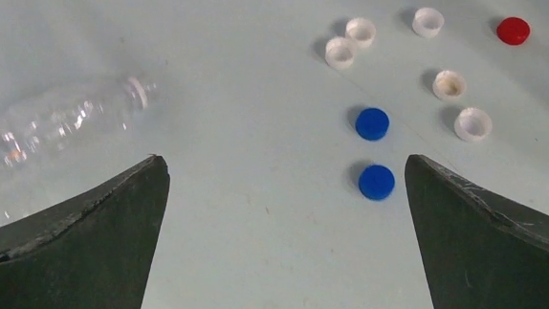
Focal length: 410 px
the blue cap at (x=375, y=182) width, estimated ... 1.1 inches
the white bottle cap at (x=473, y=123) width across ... 1.3 inches
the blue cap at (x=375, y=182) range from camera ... 13.9 inches
